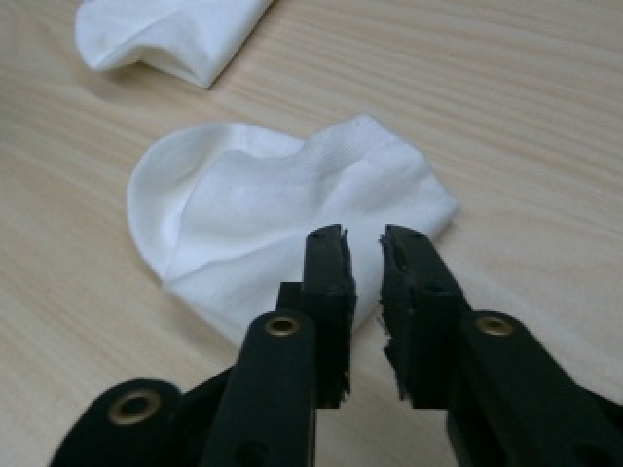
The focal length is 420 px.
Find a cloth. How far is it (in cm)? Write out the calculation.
Pixel: (240, 187)
Edges: (139, 247), (452, 196)
Span in the image = sqrt((452 - 139)^2 + (247 - 196)^2) = 317 px
Real span: about 10.9 cm
Distance = focal length * real span / span in the image = 420 * 10.9 / 317 = 14.4 cm
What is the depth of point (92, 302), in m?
0.151
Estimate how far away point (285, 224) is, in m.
0.124
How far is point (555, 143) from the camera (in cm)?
16.7
